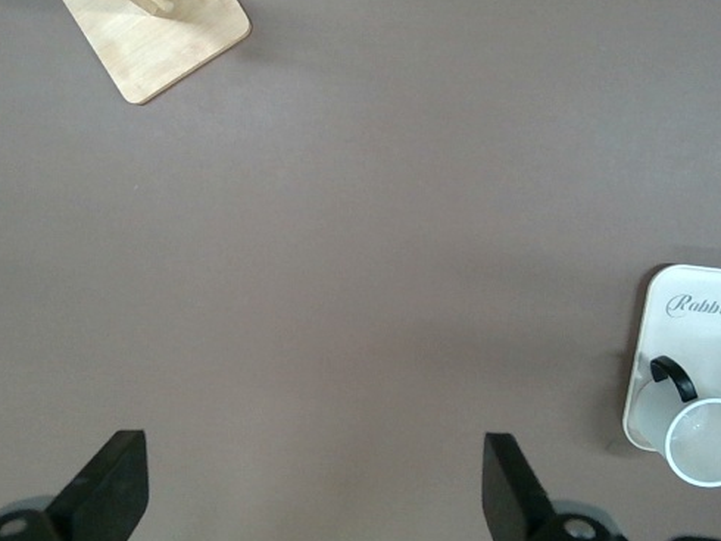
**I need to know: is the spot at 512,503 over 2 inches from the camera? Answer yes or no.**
Yes.

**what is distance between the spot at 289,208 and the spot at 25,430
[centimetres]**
~42.0 centimetres.

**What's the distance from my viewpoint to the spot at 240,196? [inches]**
~24.9 inches.

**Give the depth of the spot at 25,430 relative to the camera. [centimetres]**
~68.3 centimetres.

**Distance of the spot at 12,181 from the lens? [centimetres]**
~63.1 centimetres.

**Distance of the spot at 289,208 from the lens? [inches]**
~25.0 inches.

